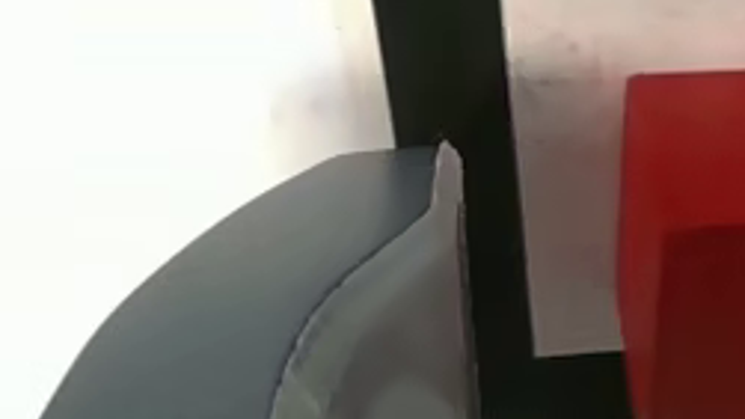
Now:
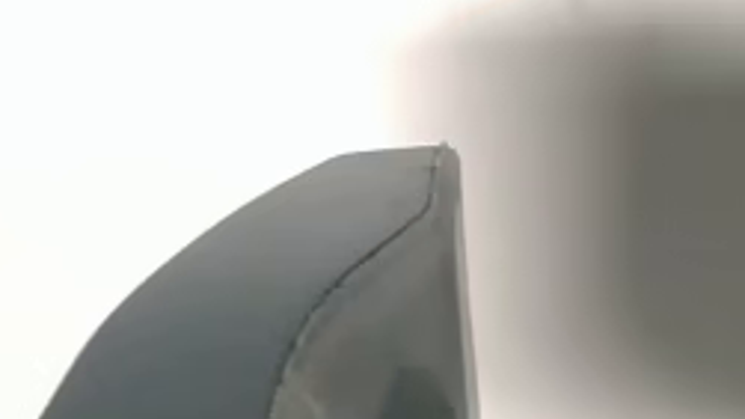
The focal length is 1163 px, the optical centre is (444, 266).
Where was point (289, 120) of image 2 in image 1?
out of view
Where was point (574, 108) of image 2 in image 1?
out of view
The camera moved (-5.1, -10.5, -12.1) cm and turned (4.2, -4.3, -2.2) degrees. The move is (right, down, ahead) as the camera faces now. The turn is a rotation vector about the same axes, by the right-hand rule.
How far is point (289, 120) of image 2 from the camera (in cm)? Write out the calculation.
Match in image 1: out of view, so can't triangulate
Depth: about 23.0 cm
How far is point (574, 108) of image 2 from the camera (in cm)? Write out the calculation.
Match in image 1: out of view, so can't triangulate
Depth: about 22.2 cm
